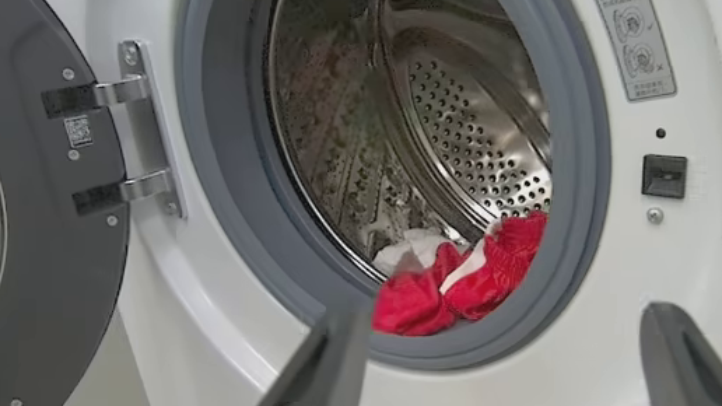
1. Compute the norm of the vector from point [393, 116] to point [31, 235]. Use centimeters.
40.9 cm.
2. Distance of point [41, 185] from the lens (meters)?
0.513 m.
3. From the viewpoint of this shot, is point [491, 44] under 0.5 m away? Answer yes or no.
No.
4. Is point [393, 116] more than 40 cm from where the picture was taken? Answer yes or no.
Yes.
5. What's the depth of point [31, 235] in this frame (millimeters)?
511 mm.
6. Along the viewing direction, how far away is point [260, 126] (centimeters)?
58.0 cm.
